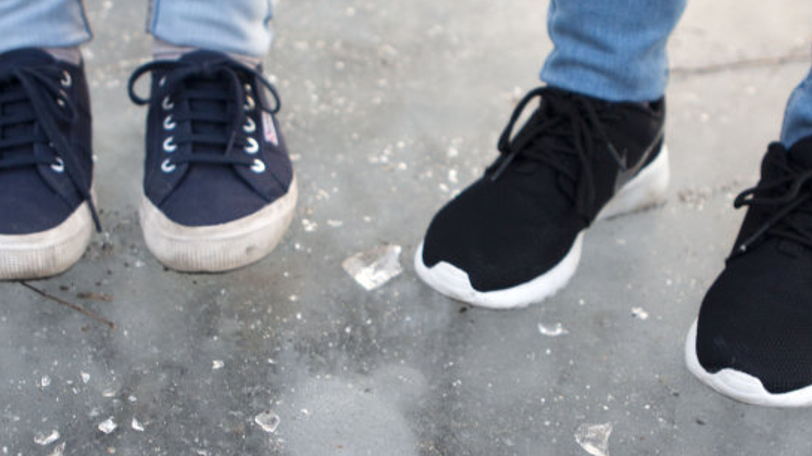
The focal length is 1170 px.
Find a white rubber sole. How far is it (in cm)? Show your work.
Position in the image: (564, 268)
Opposite edges: (454, 298), (669, 176)
Size in the image = √((669 - 454)² + (298 - 176)²) = 247 px
Actual size ≈ 16.3 cm
Depth = focal length · actual size / size in the image = 1170 · 16.3 / 247 = 77.2 cm
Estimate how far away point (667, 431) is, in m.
0.711
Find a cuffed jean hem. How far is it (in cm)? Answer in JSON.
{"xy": [17, 6], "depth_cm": 77.3}
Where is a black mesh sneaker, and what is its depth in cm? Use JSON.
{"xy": [796, 276], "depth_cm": 71.9}
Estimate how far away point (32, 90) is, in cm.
75.5
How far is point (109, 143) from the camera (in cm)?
88.1
